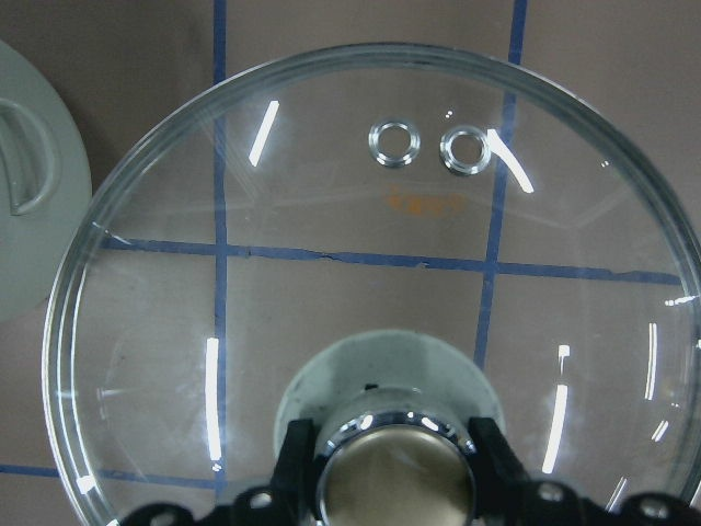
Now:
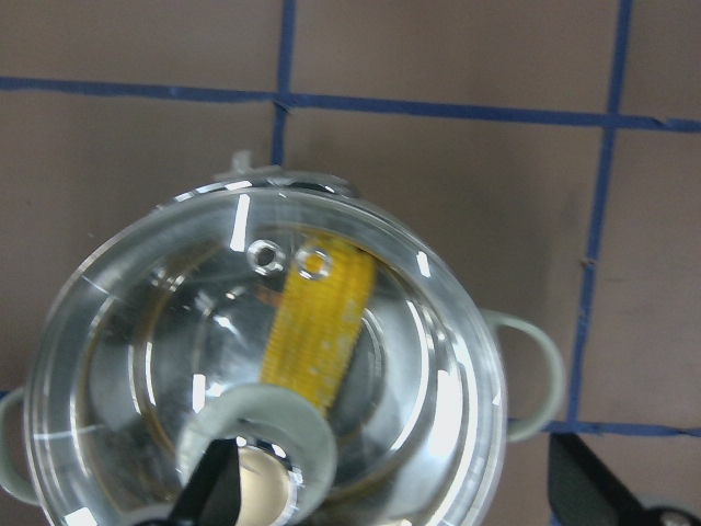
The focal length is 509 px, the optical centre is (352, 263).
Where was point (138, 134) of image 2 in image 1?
out of view
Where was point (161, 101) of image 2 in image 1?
out of view
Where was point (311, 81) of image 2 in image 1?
out of view
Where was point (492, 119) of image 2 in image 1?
out of view
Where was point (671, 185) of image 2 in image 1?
[341, 29]
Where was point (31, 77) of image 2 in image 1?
out of view
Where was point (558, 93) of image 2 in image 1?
out of view
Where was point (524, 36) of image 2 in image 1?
out of view
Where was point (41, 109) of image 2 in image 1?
out of view
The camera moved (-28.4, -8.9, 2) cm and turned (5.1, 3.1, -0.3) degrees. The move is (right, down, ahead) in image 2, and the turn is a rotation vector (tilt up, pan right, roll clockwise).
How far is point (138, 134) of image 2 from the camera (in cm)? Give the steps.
In image 1: out of view, so can't triangulate
Estimated depth ≈ 38.8 cm
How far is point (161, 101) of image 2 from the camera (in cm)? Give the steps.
In image 1: out of view, so can't triangulate
Estimated depth ≈ 38.5 cm
